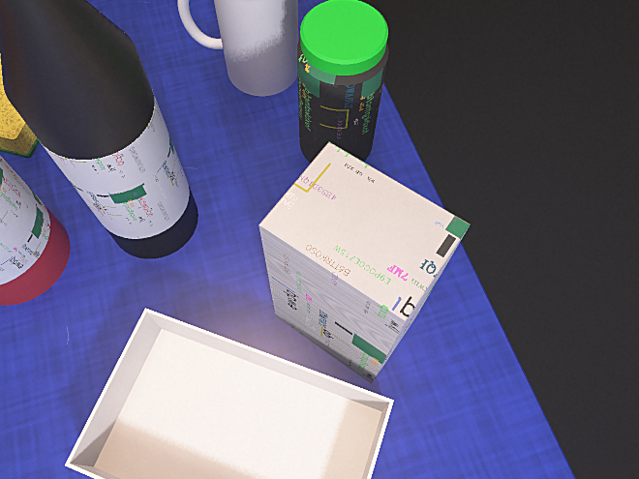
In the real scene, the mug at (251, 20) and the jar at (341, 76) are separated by 11.5 centimeters, point to point.
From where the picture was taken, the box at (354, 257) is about 28.5 centimeters away.
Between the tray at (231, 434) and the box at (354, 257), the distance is 19.4 centimeters.
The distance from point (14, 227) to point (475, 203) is 132.7 centimeters.
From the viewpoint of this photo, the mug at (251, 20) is 45.2 centimeters away.
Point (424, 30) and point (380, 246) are 169.4 centimeters apart.
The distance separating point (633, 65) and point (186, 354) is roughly 182.7 centimeters.
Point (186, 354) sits 42.4 centimeters from the camera.
